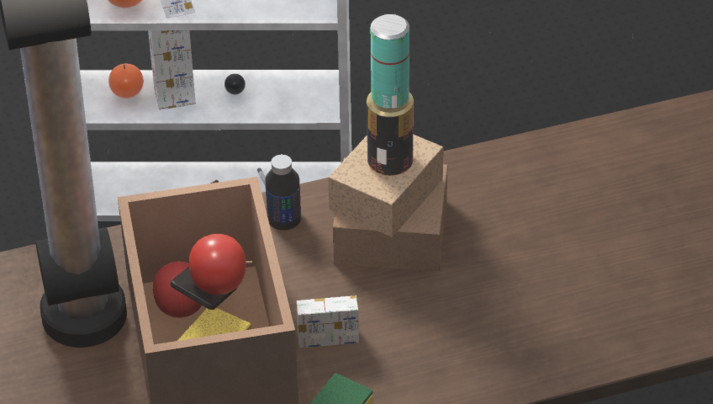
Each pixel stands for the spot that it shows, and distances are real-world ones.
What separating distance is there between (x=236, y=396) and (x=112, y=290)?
248mm

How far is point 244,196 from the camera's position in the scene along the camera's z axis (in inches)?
124.54

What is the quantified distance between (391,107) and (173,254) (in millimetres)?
391

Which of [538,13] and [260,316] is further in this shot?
[538,13]

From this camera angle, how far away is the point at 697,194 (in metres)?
3.365

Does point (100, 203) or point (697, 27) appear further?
point (697, 27)

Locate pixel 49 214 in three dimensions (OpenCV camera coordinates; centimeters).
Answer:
(-41.3, 1.6, 299.3)

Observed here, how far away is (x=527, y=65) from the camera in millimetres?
4683

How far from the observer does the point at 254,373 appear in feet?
9.819

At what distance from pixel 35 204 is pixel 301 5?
2.424 ft

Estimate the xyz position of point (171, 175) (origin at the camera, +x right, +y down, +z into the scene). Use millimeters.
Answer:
(-369, -53, 4433)

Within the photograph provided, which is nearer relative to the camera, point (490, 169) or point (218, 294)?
point (218, 294)

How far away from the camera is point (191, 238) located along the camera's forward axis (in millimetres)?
3200

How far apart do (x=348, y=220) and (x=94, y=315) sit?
1.280ft

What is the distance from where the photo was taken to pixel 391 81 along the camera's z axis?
307.3cm

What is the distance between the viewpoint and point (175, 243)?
10.502ft

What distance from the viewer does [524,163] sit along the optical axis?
3.418m
